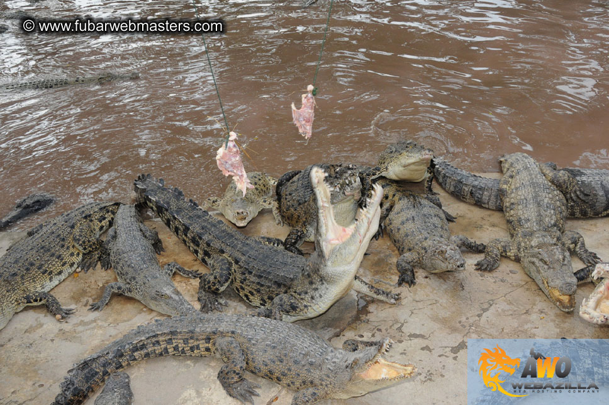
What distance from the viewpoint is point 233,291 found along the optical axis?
14.8 feet

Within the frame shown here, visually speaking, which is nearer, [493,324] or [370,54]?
[493,324]

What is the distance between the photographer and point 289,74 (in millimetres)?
9016

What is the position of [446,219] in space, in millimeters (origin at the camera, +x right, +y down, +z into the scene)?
(1594, 191, 5266)

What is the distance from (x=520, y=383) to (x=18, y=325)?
165 inches

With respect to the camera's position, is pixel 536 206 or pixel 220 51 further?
pixel 220 51

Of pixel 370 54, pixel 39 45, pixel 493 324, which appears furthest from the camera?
pixel 39 45

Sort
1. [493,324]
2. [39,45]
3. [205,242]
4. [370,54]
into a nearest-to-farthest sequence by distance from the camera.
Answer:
[493,324], [205,242], [370,54], [39,45]

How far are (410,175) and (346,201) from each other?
6.79ft

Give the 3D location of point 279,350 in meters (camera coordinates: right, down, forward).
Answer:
(-0.18, 1.07, 3.38)

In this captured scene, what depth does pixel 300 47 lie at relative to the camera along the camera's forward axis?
400 inches

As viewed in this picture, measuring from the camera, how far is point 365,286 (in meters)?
4.01

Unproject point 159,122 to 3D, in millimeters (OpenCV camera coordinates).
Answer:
(-2413, -1330, 7797)

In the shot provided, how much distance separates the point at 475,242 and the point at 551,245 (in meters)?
0.71

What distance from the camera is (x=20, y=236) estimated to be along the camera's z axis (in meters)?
5.45

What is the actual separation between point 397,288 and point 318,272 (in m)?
1.04

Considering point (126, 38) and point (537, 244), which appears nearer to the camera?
point (537, 244)

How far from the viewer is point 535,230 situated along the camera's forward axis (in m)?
4.74

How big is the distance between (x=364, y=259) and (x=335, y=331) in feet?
3.61

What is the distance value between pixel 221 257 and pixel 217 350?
3.53ft

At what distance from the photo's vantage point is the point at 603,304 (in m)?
3.44

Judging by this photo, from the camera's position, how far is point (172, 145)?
7215 mm

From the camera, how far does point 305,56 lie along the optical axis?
9734mm
